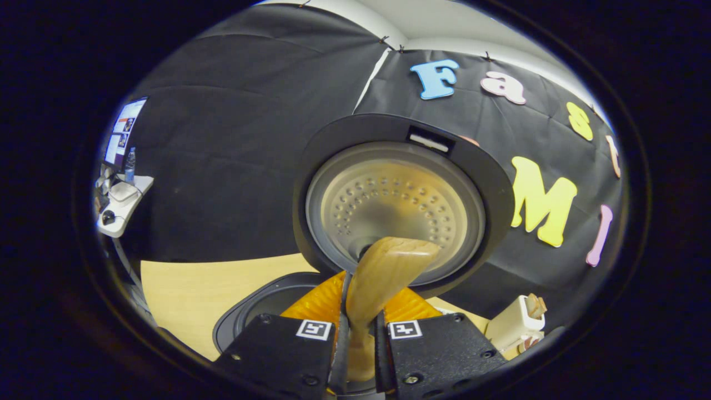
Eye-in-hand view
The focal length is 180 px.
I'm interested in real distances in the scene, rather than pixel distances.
Query: Distance between the spot at (315, 75) and the spot at (466, 172) please
Result: 114.0 cm.
Query: Distance between the spot at (500, 185) and the spot at (375, 96) please
Result: 87.0 cm.
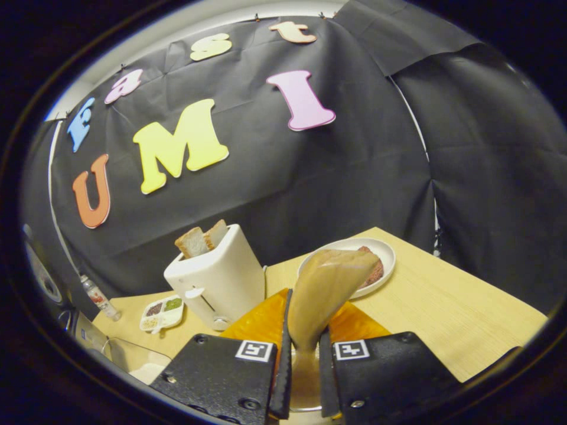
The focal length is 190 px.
Query: Distance between the spot at (243, 297) and the spot at (339, 326) please
Result: 21.9 cm.
Query: Distance between the spot at (432, 301) and the spot at (401, 311) please
Result: 5.4 cm.
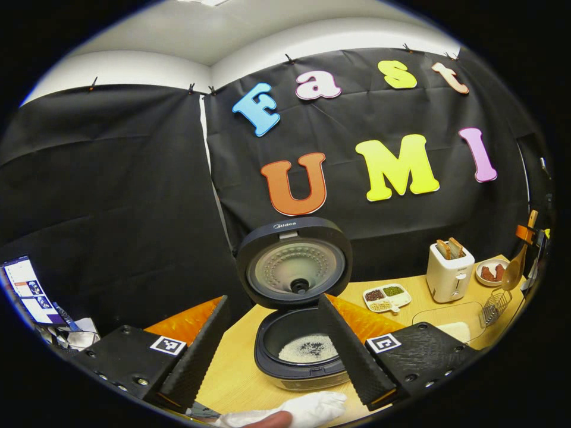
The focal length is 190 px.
Query: Distance between the spot at (413, 119) and the spot at (148, 236) please
Result: 129.5 cm.
Query: Distance between the spot at (361, 164) and the spot at (391, 204) please
Result: 22.1 cm.
